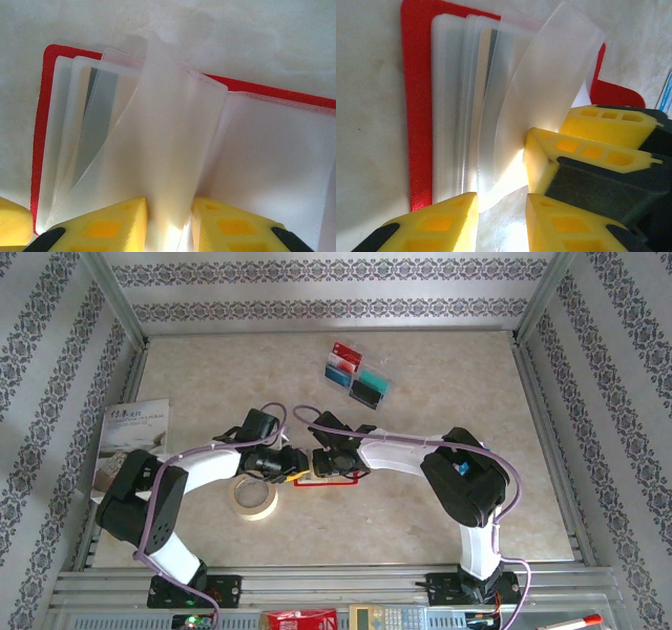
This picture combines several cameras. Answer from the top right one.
How far into the scene is point (600, 156), counting from the camera?
A. 18.2cm B. 9.1cm
B.

Distance of point (433, 10) from the lens?
A. 7.7cm B. 31.9cm C. 15.6cm
A.

Of point (631, 97) and point (394, 134), which has the smaller depth?
A. point (394, 134) B. point (631, 97)
A.

Range to point (556, 219)?
A. 4.1cm B. 19.9cm C. 11.8cm D. 7.0cm
D.

camera to point (460, 233) distance pls
A. 3.2cm B. 1.7cm C. 0.9cm D. 5.9cm
D.

